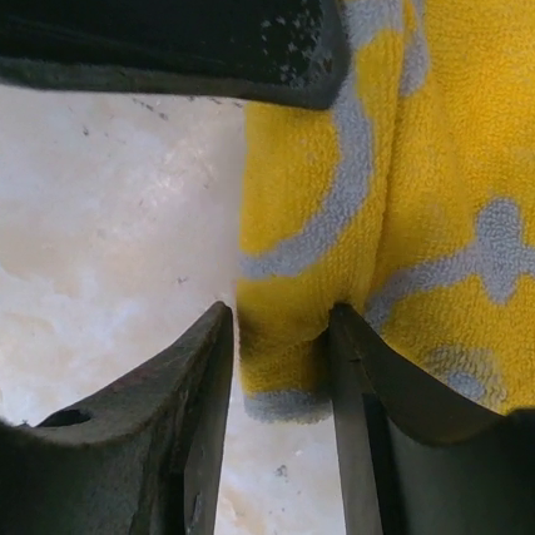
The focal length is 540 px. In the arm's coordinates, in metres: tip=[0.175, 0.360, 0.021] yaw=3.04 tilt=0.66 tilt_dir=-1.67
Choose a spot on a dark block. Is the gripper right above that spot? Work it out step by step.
Dark block: pixel (67, 9)
Going straight down, the gripper lands at: (283, 312)
Error right in the picture ~ -0.026 m
Error up in the picture ~ 0.065 m
Picture right, in the arm's axes = (cos(yaw), sin(yaw)) = (cos(3.04), sin(3.04)) = (-0.995, 0.101)
Picture up, in the arm's axes = (-sin(yaw), cos(yaw)) = (-0.101, -0.995)
Move = error right * picture right + error up * picture up = -0.026 * (-0.995, 0.101) + 0.065 * (-0.101, -0.995) = (0.019, -0.067) m
New position = tip + move = (0.175, 0.360) + (0.019, -0.067) = (0.194, 0.293) m
Length of the move = sqrt(0.019**2 + (-0.067)**2) = 0.070 m
Lined up (within 0.02 m)? 0.070 >= 0.02, so no
